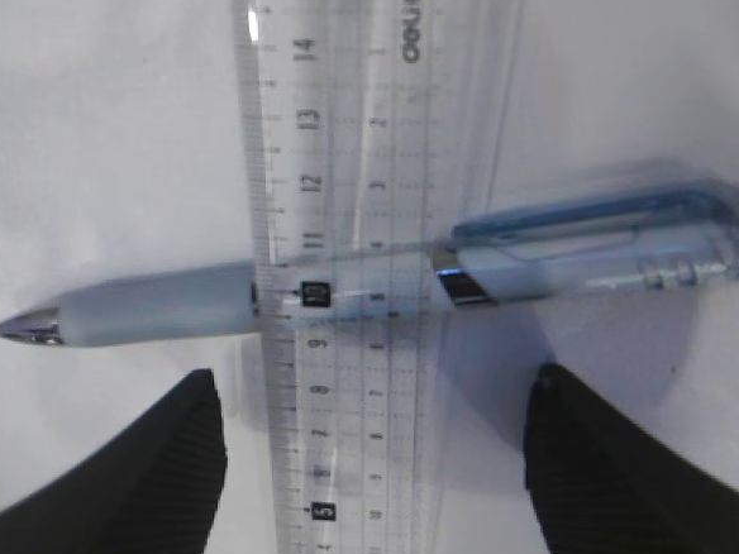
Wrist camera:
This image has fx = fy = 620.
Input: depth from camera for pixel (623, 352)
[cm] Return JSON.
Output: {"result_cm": 11}
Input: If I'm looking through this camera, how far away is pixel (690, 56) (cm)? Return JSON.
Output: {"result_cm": 10}
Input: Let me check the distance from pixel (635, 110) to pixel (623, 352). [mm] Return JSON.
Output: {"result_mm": 44}
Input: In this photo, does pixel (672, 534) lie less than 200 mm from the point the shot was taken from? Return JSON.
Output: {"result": true}
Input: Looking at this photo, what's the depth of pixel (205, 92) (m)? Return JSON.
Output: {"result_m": 0.11}
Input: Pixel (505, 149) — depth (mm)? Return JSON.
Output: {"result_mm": 104}
